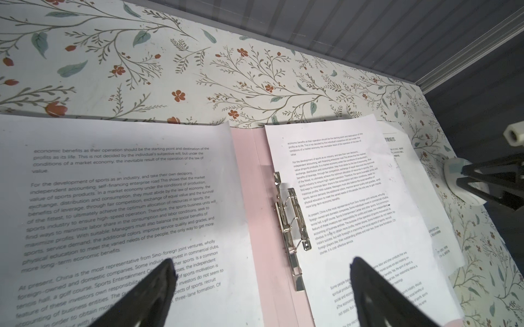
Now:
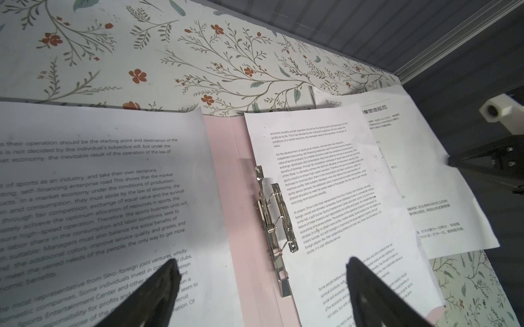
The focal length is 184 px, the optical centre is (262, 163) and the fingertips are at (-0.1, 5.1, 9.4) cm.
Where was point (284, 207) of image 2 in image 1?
[298, 209]
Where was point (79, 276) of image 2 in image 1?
[135, 253]
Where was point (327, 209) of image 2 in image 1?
[340, 214]
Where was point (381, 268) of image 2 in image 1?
[394, 274]
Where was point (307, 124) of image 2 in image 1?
[322, 134]
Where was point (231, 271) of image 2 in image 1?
[251, 262]
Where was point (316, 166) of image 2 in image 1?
[330, 173]
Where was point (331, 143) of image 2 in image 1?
[345, 152]
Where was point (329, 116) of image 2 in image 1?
[343, 127]
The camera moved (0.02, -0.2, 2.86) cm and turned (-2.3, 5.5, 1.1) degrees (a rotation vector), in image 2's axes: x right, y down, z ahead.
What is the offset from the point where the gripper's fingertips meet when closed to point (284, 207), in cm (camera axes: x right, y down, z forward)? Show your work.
In image 1: (298, 209)
Lens distortion: small
Without the rotation = (298, 209) rotated by (2.3, -5.5, -1.1) degrees = (280, 200)
Disparity in y = 200 - 207 = -7 px, too small to triangulate
Depth by eye ≈ 20.1 cm
Right of the camera ≈ 2.4 cm
Down from the camera ≈ 4.5 cm
From the fingertips = (right, down, depth) - fingertips = (2.4, 4.5, 20.1) - (-0.1, 5.1, 9.4) = (2.5, -0.6, 10.7) cm
Between the fingers? no
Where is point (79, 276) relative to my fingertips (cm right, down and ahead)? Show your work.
In image 1: (135, 253)
Lens distortion: small
Without the rotation = (135, 253) rotated by (2.3, -5.5, -1.1) degrees = (112, 253)
Disparity in x = 112 - 79 = 33 px
Pixels from centre = 112 - 262 = -150 px
Depth = (focal length · move right - pixels from centre · move ahead) / disparity = (184 · 0.02 - (-150) · 2.86) / 33 = (3.68 - (-429)) / 33 = 432.68 / 33 = 13.1 cm
Right of the camera ≈ -13.1 cm
Down from the camera ≈ 7.5 cm
From the fingertips = (right, down, depth) - fingertips = (-13.1, 7.5, 13.1) - (-0.1, 5.1, 9.4) = (-13.0, 2.4, 3.7) cm
Between the fingers? no
